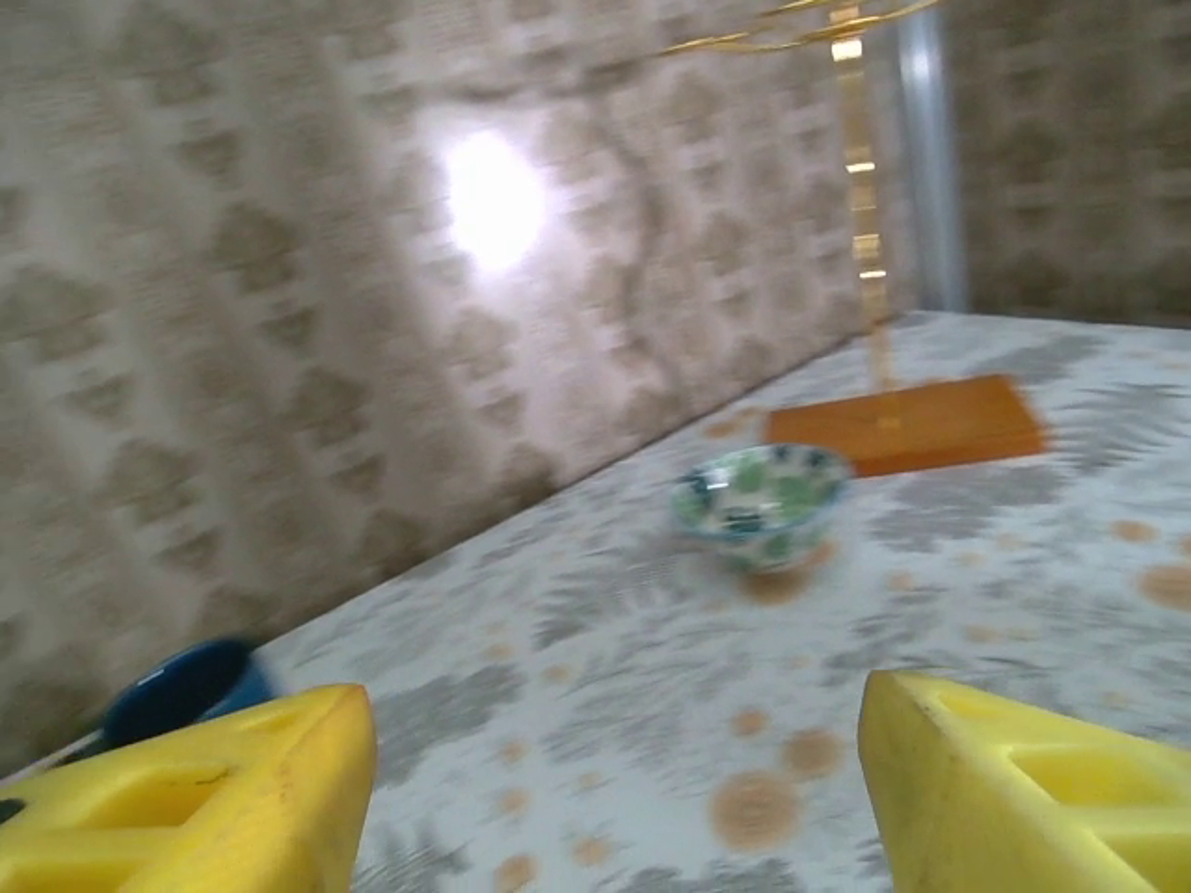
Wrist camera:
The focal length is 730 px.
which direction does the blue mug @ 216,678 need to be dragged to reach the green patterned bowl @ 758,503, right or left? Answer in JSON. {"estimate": "right"}
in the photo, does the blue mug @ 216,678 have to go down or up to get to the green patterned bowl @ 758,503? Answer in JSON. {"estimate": "up"}
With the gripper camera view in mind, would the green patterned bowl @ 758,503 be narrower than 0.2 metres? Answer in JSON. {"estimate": true}
